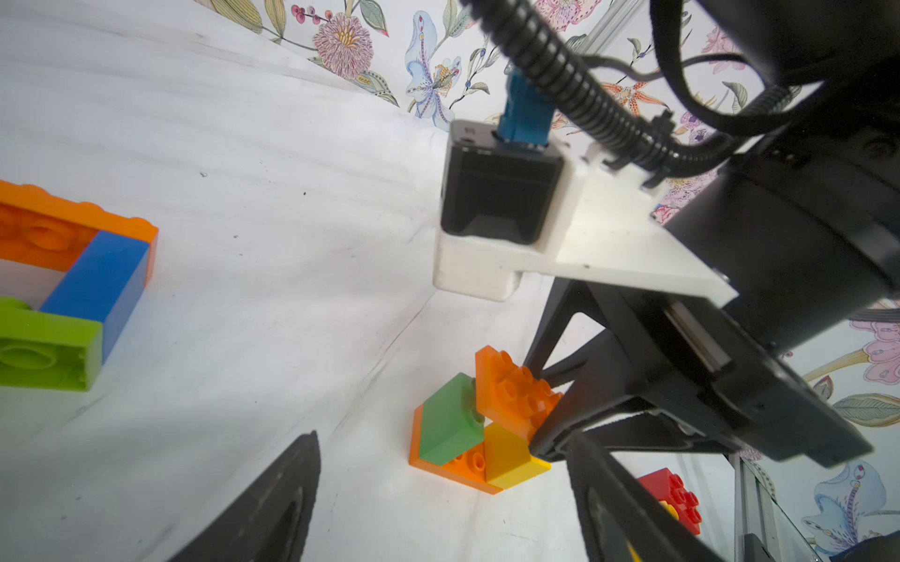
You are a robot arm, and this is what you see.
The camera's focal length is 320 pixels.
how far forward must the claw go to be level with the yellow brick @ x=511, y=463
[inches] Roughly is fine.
2 in from the fingertips.
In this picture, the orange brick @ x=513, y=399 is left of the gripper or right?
It's right for the orange brick @ x=513, y=399.
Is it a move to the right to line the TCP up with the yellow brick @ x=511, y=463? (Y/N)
Y
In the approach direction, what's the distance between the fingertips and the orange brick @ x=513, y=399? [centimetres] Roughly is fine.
The orange brick @ x=513, y=399: 4 cm.
